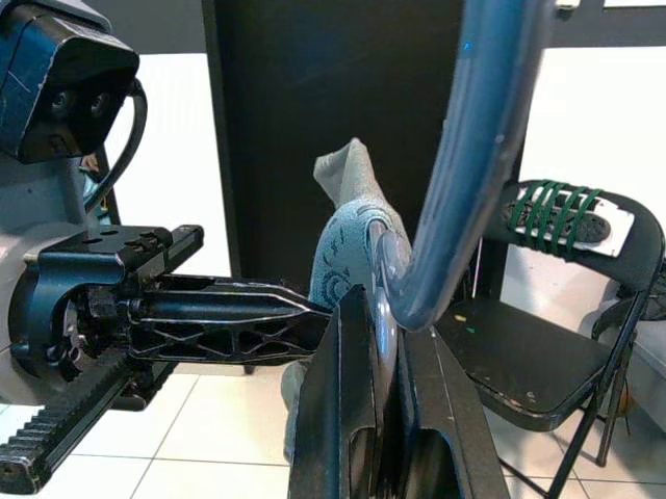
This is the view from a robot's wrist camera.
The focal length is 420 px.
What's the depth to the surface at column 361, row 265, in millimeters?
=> 114 mm
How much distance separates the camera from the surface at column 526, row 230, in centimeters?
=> 93.1 cm
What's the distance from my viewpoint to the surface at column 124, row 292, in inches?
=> 5.2 in
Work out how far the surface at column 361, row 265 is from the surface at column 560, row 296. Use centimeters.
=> 112.7 cm
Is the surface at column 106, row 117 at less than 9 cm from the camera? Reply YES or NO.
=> NO
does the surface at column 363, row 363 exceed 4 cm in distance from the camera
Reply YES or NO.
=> YES
